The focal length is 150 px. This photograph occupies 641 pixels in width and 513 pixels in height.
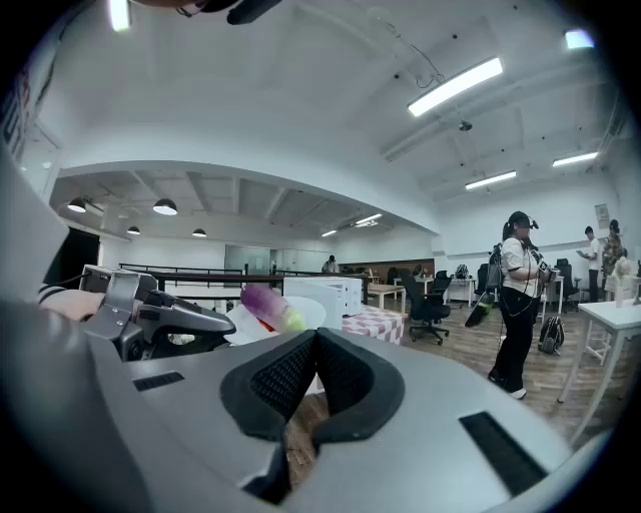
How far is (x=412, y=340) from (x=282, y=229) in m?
5.27

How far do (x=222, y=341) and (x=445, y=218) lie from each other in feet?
19.55

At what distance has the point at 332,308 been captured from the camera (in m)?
0.52

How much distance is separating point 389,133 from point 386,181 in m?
0.98

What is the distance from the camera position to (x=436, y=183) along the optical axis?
3472 millimetres

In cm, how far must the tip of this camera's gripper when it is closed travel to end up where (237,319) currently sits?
16.2

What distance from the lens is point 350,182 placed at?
2.31m

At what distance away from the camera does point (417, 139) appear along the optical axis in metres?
2.24

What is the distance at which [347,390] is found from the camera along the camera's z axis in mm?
68

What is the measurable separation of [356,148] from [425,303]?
3.00m

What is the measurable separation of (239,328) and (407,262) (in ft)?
19.80

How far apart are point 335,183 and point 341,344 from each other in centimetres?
234.9

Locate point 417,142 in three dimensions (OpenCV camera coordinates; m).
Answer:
(1.973, -2.214, 2.271)

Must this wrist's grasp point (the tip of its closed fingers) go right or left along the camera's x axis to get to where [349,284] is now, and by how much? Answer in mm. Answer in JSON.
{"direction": "right", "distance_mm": 220}

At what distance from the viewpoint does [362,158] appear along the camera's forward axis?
2.54 metres

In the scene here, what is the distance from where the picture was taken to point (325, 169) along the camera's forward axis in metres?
2.07

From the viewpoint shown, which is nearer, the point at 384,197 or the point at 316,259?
the point at 384,197

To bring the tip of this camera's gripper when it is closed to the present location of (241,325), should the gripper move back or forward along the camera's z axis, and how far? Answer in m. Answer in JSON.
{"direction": "forward", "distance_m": 0.090}

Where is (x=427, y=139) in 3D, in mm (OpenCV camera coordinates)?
(2095, -2194, 2099)

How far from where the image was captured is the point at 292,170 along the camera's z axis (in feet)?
5.93

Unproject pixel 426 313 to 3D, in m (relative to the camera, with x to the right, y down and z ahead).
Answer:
(1.676, 0.904, 1.957)

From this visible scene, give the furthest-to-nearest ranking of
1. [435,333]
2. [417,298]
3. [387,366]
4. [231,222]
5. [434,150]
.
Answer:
1. [231,222]
2. [434,150]
3. [417,298]
4. [435,333]
5. [387,366]

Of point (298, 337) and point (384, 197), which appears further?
point (384, 197)

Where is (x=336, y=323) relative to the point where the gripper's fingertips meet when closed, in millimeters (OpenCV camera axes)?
(71, 184, 388)

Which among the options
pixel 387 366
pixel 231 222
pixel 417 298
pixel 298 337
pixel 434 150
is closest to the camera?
pixel 387 366

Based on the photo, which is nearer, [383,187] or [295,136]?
[295,136]

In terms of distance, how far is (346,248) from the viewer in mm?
5894
